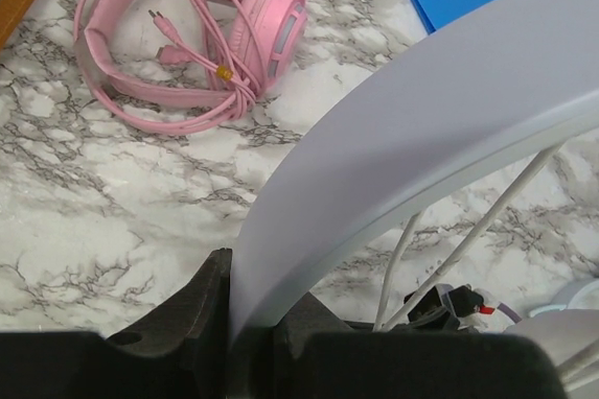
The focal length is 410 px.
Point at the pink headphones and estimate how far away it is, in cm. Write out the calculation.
Location: (244, 63)
Endpoints: (75, 43), (295, 43)
Size in the image = 295 - 75 = 220 px
Actual size: about 18.8 cm
Distance = focal length * actual size / size in the image = 410 * 18.8 / 220 = 35.0 cm
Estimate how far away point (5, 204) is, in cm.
36.2
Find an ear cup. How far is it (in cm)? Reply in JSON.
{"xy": [274, 0], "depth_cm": 32.7}
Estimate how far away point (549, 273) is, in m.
0.512
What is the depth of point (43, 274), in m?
0.367
